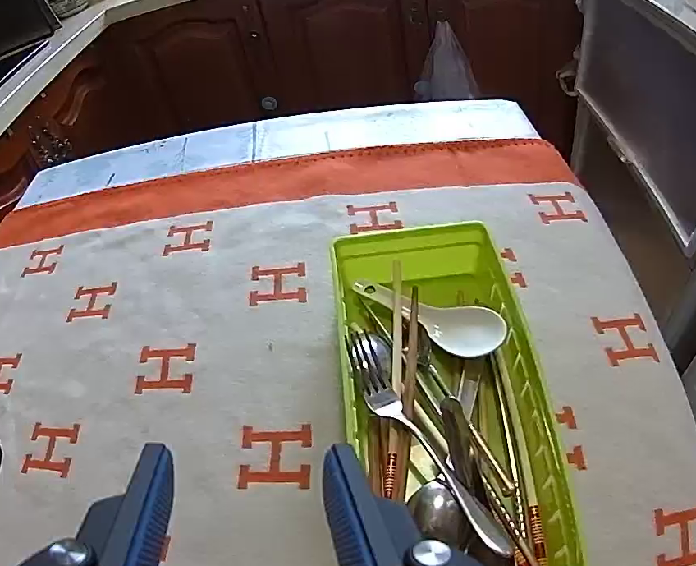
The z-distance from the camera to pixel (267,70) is 1.079 metres.
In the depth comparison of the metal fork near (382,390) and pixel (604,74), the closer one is the metal fork near (382,390).
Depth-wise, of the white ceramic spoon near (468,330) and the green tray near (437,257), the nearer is the white ceramic spoon.
